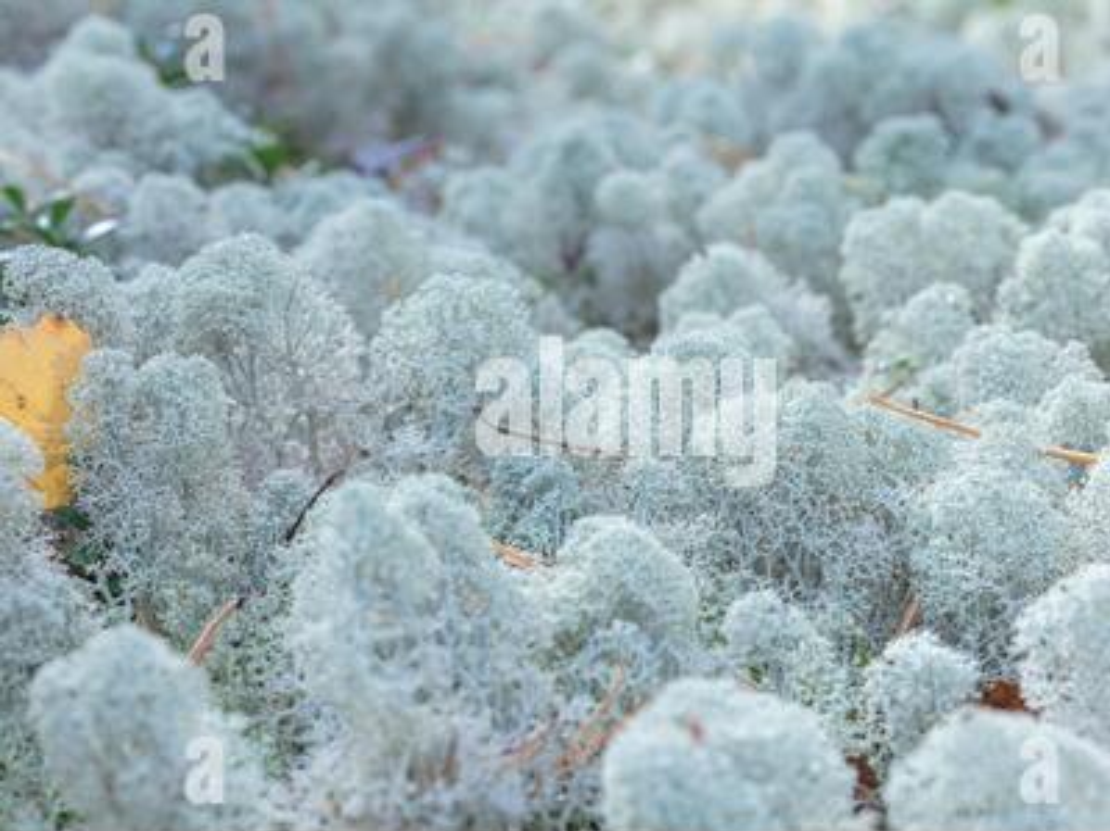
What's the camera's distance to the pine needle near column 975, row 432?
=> Seen from the camera, the pine needle near column 975, row 432 lies at a depth of 0.585 m.
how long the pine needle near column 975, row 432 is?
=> Based on the photo, the length of the pine needle near column 975, row 432 is estimated at 0.050 m.
